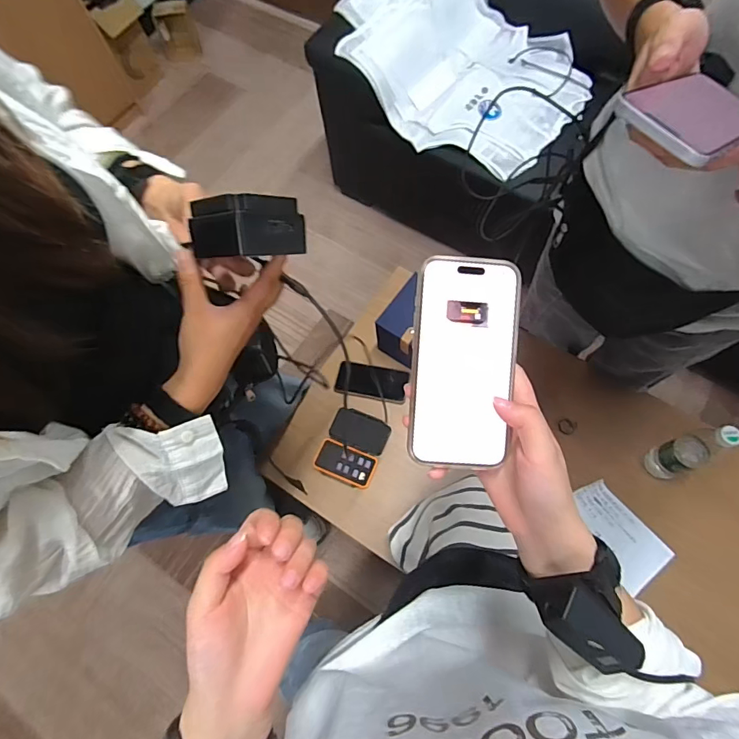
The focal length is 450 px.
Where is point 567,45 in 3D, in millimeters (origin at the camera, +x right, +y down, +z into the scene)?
(610, -990, 1396)

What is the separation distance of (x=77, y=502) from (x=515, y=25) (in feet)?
5.70

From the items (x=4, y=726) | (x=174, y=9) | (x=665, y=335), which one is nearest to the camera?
(x=665, y=335)

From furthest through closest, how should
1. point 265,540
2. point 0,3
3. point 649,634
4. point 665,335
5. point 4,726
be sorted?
point 0,3 → point 4,726 → point 665,335 → point 649,634 → point 265,540

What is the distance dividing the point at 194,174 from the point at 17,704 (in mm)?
2032

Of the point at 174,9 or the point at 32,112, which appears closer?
the point at 32,112

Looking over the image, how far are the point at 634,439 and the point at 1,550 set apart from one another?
994mm

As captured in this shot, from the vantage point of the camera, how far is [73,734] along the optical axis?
1310 millimetres

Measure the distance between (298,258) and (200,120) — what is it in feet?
3.44

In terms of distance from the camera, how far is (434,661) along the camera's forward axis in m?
0.40

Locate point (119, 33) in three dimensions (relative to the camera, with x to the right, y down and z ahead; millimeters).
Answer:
(-1016, -1369, 1926)

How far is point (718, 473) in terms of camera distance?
34.10 inches

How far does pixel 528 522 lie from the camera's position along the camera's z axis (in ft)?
1.02

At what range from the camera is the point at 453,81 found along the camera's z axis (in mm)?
1377

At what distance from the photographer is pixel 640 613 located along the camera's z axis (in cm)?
32.4

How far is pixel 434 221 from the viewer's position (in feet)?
5.27

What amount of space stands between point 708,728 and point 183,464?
0.43 meters

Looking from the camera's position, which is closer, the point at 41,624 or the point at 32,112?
the point at 32,112

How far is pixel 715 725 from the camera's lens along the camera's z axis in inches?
10.25

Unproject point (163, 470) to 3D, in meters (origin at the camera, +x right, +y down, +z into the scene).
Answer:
(-0.190, 0.094, 0.425)

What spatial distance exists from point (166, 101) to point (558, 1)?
1.71 meters

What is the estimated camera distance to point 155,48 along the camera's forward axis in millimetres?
2124

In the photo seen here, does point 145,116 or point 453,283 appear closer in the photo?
point 453,283
